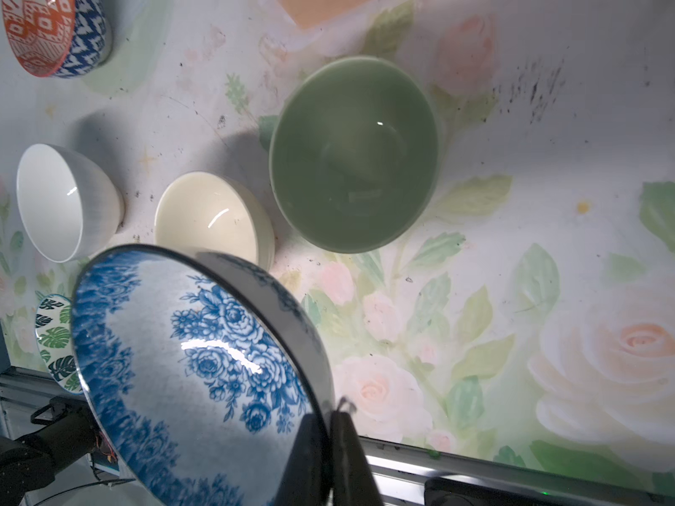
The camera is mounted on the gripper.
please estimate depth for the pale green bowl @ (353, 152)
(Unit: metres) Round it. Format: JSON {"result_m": 0.25}
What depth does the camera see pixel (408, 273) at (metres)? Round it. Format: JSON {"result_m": 0.25}
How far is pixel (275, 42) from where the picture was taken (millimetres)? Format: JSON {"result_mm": 260}
